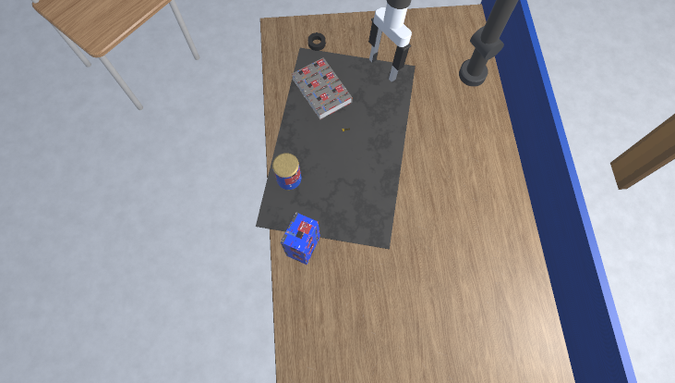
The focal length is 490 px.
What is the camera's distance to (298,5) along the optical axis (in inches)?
103.42

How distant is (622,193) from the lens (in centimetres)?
225.8

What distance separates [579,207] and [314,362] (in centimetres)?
78.1

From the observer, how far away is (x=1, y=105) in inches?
95.15

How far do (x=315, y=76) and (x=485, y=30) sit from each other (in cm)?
53.7

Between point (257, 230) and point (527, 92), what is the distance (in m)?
1.30

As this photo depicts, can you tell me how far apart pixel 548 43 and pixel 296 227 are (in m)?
1.99

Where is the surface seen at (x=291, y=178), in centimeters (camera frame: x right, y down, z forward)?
(-13.0, -3.8, 137.9)

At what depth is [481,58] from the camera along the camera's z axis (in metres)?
1.47

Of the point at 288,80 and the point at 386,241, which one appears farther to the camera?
the point at 288,80

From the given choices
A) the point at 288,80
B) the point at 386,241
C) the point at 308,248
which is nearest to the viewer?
the point at 308,248

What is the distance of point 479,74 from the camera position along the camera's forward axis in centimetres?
155.6

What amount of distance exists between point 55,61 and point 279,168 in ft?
5.87

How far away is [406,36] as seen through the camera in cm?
104.8

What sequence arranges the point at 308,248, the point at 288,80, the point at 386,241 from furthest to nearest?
the point at 288,80 > the point at 386,241 > the point at 308,248

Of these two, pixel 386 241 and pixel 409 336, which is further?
pixel 386 241

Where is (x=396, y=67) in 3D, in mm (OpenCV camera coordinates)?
(138, -291, 1132)

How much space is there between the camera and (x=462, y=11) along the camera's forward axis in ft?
5.55

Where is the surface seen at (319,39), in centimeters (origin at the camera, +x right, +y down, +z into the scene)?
(-6.3, -51.4, 164.4)

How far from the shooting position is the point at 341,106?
1.55 m

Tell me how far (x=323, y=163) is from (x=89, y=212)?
1310mm

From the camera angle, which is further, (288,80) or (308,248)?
(288,80)

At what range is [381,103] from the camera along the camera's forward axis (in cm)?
156.5
